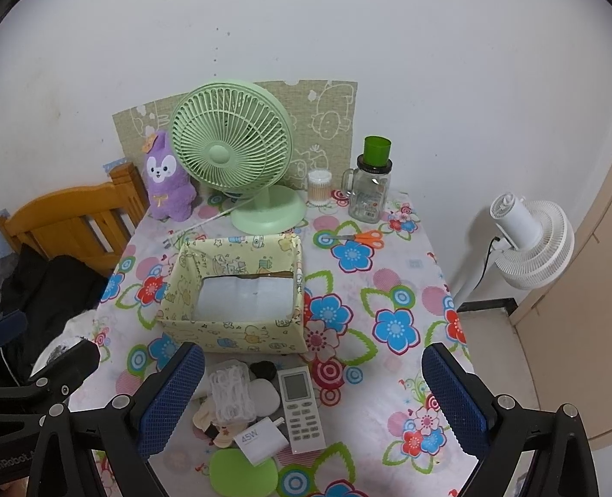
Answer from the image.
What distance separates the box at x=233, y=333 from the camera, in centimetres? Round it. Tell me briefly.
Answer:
The depth of the box at x=233, y=333 is 31 centimetres.
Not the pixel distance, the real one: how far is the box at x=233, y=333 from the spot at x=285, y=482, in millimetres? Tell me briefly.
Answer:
The 3D distance between the box at x=233, y=333 and the spot at x=285, y=482 comes to 214 millimetres.
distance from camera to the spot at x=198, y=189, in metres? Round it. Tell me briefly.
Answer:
Along the camera's viewing axis, the spot at x=198, y=189 is 0.67 metres out.
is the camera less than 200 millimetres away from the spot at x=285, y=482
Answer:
No.
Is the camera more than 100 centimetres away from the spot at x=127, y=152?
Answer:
No.
